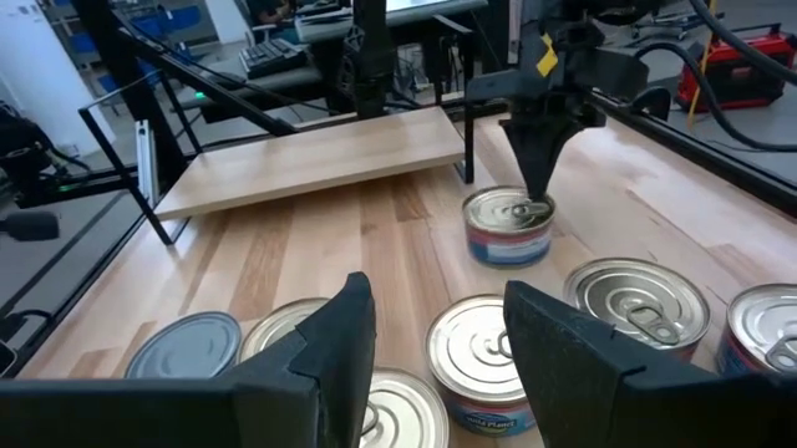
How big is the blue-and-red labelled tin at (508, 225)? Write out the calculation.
True span ~ 7.6 cm
Edges: (465, 225), (549, 225)
Span in pixels = 549 - 465 = 84 px
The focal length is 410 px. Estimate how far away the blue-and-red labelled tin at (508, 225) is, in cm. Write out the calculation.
Depth = focal length * true span / span in pixels = 410 * 7.6 / 84 = 37.1 cm
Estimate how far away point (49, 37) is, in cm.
306.1
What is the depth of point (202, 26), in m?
4.69
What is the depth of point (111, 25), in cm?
56.8
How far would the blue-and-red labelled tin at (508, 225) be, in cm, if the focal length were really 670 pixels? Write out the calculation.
Depth = focal length * true span / span in pixels = 670 * 7.6 / 84 = 60.6 cm
